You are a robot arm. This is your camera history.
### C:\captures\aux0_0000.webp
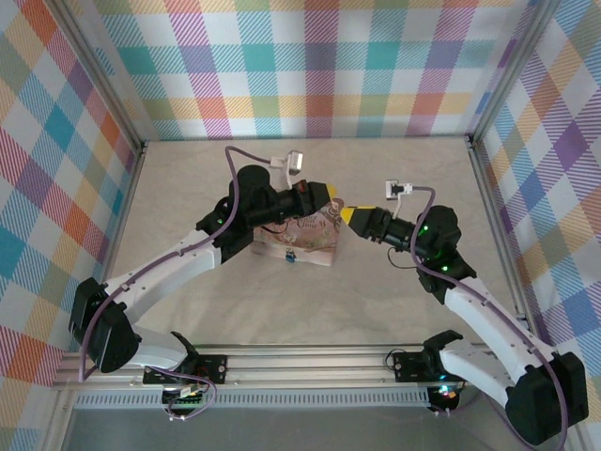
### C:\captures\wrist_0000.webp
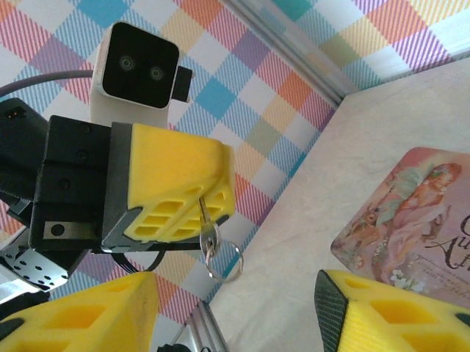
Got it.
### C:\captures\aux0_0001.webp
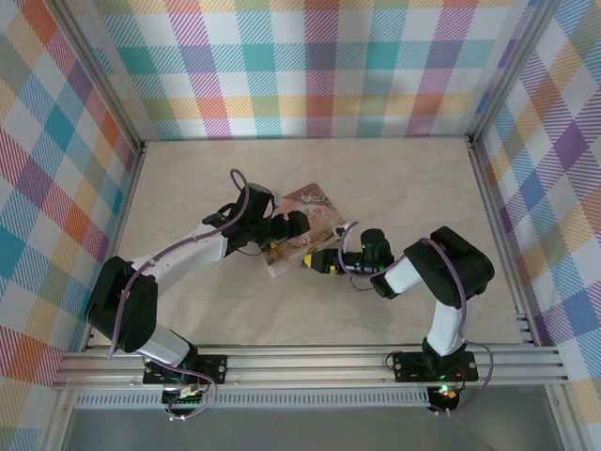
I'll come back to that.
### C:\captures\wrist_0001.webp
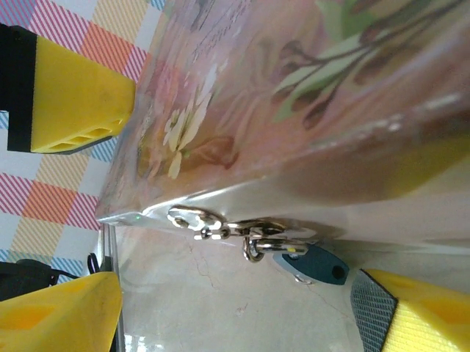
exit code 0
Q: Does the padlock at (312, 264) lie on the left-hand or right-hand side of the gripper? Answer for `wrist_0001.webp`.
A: Right.
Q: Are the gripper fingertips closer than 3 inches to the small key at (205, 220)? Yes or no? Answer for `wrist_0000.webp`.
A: Yes.
